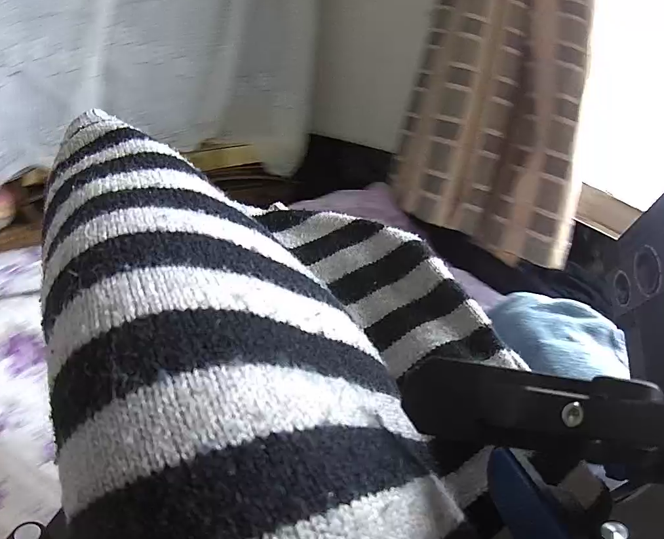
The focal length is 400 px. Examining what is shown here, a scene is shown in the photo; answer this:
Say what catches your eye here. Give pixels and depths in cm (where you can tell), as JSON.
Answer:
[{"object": "white lace cloth", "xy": [32, 50]}, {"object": "checked curtain", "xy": [497, 76], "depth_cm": 51.4}, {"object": "blue garment", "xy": [556, 332], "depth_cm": 36.0}]

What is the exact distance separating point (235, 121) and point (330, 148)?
9.07 inches

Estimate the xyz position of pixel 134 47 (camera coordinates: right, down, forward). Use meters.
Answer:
(-0.264, -0.321, 0.448)

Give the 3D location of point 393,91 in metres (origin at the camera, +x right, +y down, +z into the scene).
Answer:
(0.118, -0.349, 0.722)

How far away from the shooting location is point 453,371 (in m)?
0.088

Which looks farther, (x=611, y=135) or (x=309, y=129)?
(x=309, y=129)

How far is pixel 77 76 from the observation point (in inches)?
15.47

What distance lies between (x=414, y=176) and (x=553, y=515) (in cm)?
60.1

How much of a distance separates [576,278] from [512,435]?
2.064ft

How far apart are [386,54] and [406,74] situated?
0.193ft

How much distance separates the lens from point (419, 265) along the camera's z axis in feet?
0.590

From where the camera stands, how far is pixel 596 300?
56.3cm

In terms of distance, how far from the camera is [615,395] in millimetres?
69

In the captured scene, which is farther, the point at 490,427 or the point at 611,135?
the point at 611,135

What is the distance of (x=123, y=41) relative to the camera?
1.415 feet

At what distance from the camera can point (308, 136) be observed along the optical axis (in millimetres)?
833

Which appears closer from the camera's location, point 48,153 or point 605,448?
point 605,448

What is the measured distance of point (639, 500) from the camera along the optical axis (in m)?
0.099
